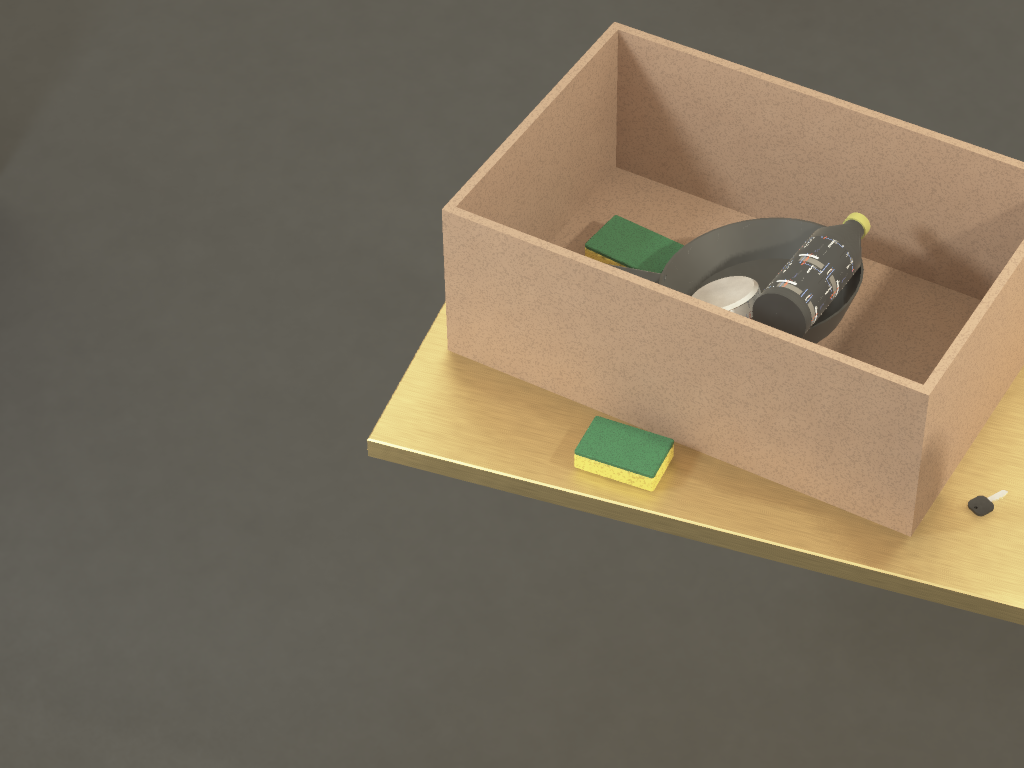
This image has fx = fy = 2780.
The distance between the lens and the sponge at column 624, row 453 is 3.1 m.
The spot at pixel column 850, row 506 sits 3.1 m from the camera.
The bottle at column 812, row 277 appears at a camera distance of 3.1 m.
The straight-line distance between the bottle at column 812, row 277 and the key at column 985, row 503 is 0.3 m.
